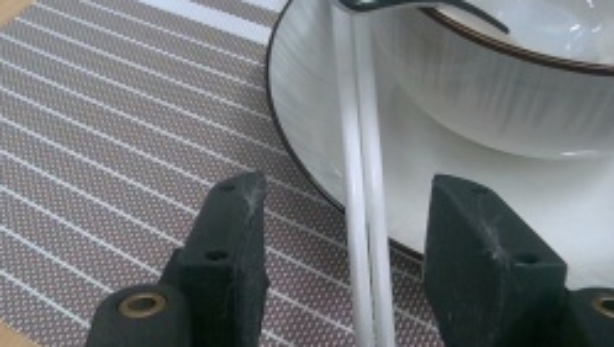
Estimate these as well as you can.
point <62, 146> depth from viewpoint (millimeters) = 210
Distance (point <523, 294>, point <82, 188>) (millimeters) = 170
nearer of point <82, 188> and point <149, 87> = point <82, 188>
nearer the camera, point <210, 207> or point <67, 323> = point <210, 207>
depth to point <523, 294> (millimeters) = 69
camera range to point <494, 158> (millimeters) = 188
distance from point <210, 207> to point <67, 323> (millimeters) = 105
